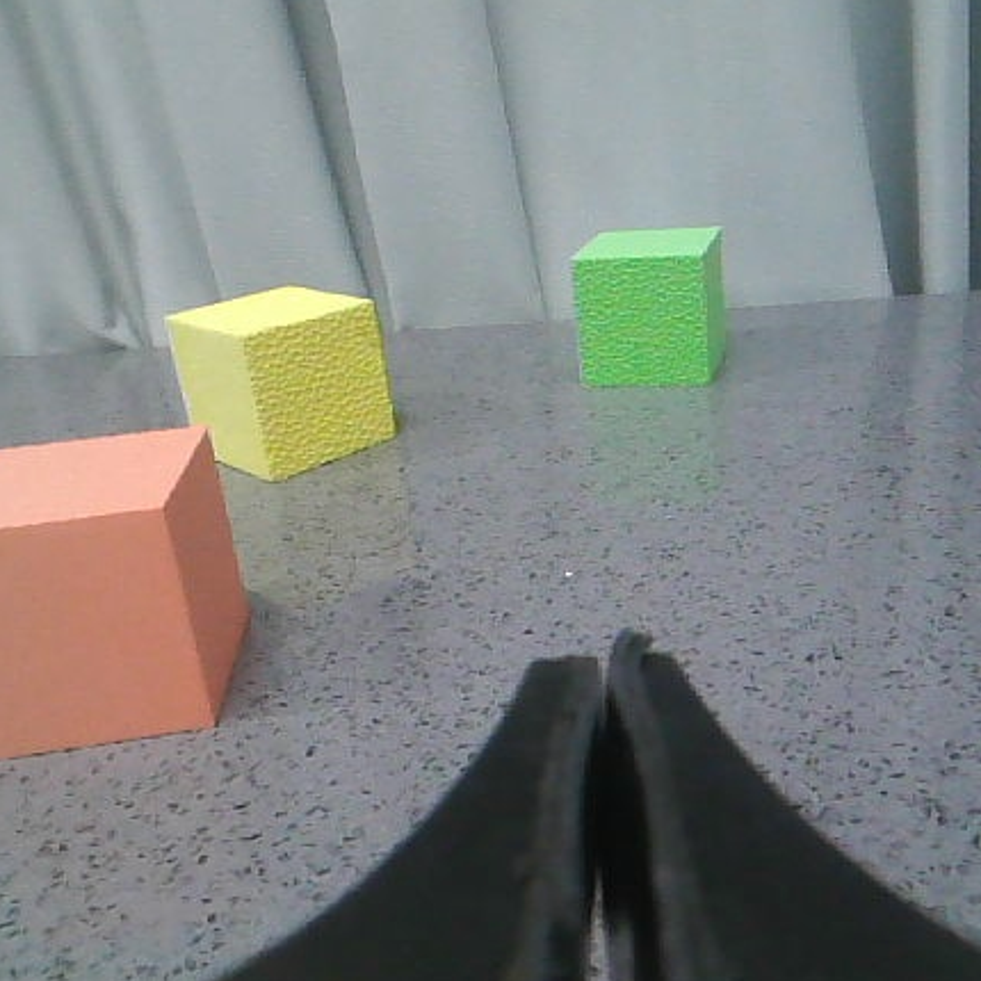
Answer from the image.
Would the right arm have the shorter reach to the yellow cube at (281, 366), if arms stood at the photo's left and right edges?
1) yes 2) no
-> 2) no
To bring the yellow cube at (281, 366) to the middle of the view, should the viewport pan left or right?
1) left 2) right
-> 1) left
